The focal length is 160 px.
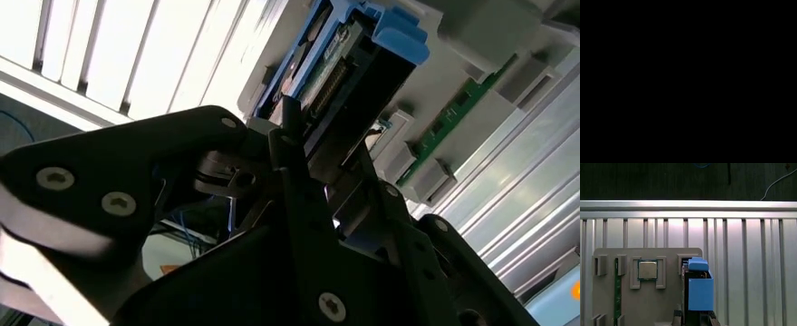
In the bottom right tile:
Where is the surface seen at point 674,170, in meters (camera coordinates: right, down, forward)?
(-0.099, -0.529, 1.144)

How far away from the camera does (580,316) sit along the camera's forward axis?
291 mm

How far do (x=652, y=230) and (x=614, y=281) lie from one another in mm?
116

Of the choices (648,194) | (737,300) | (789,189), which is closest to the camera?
(737,300)

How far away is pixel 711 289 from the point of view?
4.97 inches

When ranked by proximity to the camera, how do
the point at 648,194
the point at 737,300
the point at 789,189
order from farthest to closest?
the point at 789,189
the point at 648,194
the point at 737,300

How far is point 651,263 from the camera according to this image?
0.947ft

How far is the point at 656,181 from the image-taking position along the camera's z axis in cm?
113.0

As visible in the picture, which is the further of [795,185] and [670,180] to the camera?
[795,185]

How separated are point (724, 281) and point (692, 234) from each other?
4.44 inches

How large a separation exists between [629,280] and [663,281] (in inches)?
2.52

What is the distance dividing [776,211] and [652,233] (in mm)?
260

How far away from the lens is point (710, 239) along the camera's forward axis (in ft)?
1.05

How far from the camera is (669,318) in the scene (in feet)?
0.97

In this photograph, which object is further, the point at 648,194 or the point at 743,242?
the point at 648,194

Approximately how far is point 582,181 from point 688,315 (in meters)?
1.32

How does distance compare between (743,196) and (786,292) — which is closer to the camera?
(786,292)

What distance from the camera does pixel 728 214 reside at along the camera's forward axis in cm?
32.5

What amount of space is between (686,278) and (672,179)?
1.13 m

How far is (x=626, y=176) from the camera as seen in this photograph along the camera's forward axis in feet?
3.67

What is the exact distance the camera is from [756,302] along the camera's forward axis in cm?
31.9

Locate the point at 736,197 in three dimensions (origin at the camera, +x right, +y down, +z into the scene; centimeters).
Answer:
(34.9, -34.4, 117.0)

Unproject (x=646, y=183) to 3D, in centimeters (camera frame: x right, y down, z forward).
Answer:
(-29.4, -42.9, 112.5)
